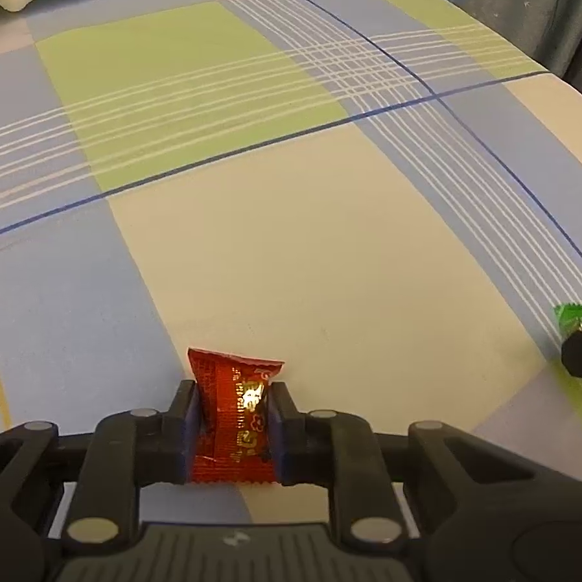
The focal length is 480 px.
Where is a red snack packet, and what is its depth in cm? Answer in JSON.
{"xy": [231, 445], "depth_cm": 14.5}
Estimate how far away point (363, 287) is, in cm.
20.6
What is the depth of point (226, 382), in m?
0.154
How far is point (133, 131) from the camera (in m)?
0.254
